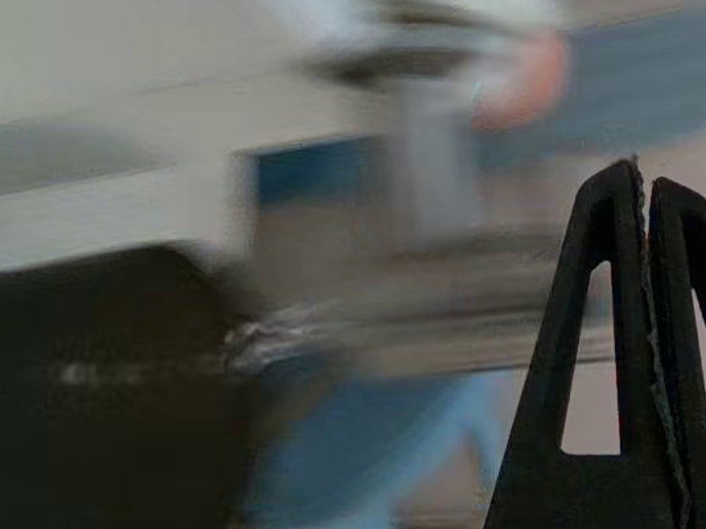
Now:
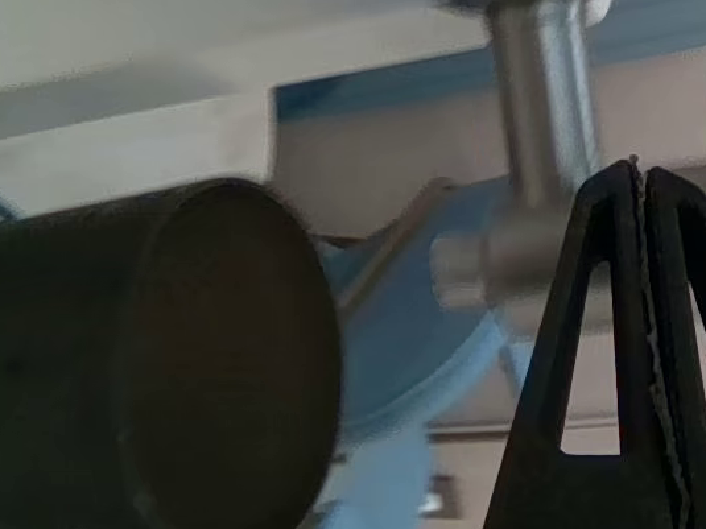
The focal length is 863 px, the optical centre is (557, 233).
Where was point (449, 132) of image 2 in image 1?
hidden
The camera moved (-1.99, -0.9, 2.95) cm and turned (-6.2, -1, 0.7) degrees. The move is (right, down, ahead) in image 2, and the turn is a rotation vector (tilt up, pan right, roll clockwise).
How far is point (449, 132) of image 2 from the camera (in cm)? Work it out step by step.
In image 1: hidden, so can't triangulate
Estimated depth ≈ 128.6 cm
